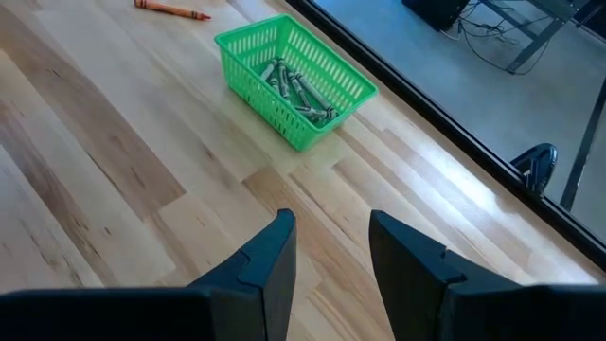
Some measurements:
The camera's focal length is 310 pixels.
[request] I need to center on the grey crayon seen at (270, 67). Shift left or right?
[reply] left
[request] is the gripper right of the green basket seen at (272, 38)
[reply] yes
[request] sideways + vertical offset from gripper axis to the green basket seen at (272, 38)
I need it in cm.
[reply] left: 5.6, then up: 7.5
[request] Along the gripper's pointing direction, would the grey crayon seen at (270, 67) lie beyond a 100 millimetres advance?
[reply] yes
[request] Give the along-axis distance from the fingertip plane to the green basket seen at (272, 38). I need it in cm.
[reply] 31.0
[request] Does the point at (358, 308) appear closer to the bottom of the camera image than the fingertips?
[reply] yes
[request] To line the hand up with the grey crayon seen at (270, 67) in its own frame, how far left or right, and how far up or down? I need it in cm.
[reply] left: 5.9, then up: 4.1
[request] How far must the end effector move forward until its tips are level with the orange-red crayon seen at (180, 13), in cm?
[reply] 35.0
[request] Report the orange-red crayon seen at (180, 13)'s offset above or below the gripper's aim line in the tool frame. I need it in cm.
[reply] up: 10.7
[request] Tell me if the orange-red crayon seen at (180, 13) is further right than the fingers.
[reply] no
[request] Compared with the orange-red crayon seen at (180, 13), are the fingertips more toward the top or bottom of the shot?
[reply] bottom
